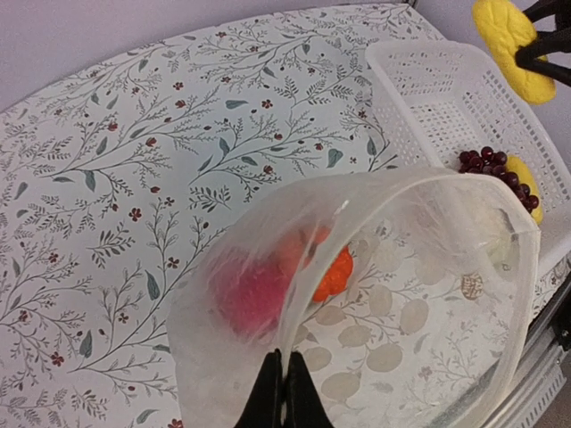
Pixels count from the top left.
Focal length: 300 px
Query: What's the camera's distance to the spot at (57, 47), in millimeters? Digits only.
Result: 367
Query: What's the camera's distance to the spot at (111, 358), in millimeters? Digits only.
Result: 274
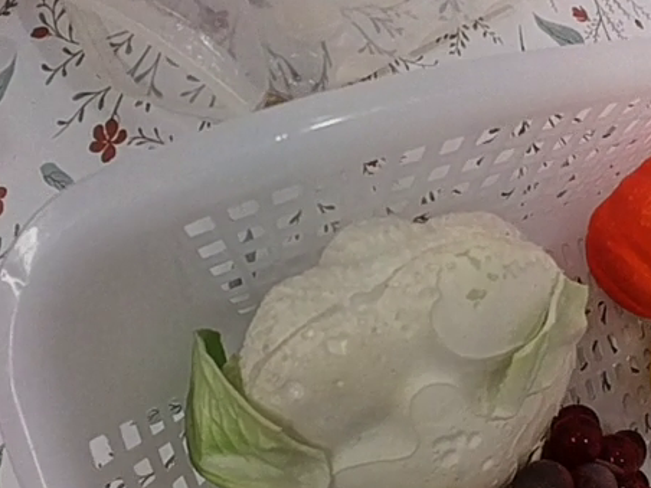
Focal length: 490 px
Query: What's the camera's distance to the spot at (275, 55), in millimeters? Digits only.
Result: 212
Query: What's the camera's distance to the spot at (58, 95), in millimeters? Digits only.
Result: 200
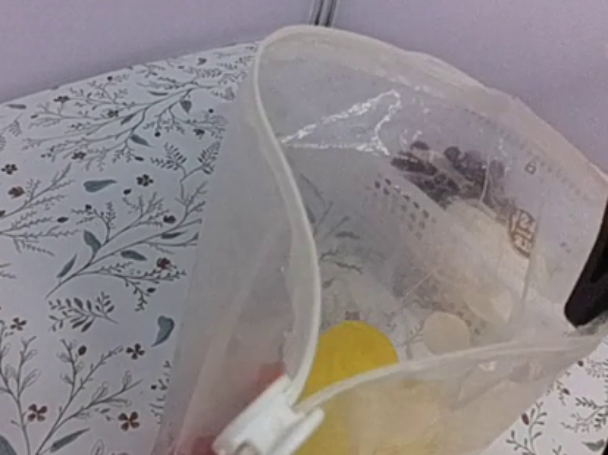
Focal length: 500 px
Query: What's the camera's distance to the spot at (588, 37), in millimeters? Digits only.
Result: 595
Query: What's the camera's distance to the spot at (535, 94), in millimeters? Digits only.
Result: 686
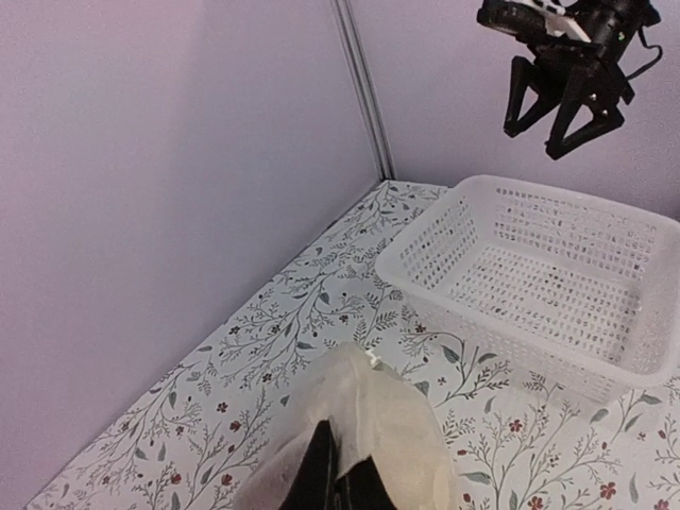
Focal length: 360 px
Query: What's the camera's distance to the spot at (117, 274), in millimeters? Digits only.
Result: 449
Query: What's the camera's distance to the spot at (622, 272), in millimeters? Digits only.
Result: 395
